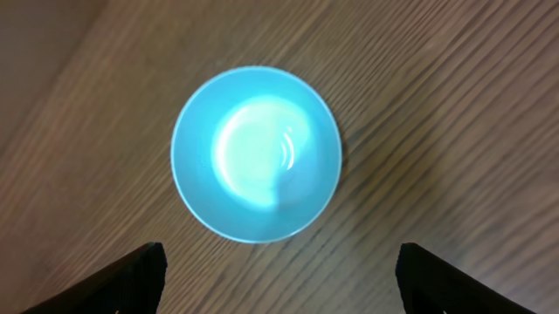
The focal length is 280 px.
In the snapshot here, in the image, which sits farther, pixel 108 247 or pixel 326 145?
pixel 108 247

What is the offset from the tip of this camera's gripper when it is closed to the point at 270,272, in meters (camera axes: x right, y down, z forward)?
(-0.005, 0.064, 0.144)

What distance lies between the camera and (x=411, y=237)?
216 mm

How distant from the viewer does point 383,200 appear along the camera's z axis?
21.9cm

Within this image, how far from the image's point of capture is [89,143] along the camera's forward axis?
27.2 centimetres

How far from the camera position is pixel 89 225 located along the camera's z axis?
0.275 m

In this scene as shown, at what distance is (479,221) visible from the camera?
20.6cm

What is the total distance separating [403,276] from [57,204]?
12.78 inches

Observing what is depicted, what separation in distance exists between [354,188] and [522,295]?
0.139 m

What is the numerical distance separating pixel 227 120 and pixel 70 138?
0.168 metres

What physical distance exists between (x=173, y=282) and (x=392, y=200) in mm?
205

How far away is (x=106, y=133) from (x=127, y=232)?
0.318 feet

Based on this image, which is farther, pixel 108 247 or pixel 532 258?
pixel 108 247

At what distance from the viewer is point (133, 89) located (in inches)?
10.28

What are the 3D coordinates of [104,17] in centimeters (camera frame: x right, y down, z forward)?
(-16.3, -13.1, 26.6)

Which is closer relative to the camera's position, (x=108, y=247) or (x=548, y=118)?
(x=548, y=118)

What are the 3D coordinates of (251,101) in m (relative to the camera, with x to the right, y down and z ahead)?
(-0.020, -0.044, 0.232)

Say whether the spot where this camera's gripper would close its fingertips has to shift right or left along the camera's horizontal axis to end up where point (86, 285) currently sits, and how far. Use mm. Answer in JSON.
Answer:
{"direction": "left", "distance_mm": 44}

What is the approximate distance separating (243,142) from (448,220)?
0.170 metres

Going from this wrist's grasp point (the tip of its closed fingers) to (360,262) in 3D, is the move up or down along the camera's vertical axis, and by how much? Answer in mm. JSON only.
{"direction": "down", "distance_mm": 49}

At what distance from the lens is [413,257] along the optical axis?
0.083 metres

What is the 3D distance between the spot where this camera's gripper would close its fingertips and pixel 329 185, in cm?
11.2

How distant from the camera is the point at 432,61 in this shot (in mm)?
210

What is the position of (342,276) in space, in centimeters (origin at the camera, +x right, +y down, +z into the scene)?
(5.3, 9.7, 22.7)

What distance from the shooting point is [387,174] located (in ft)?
0.715
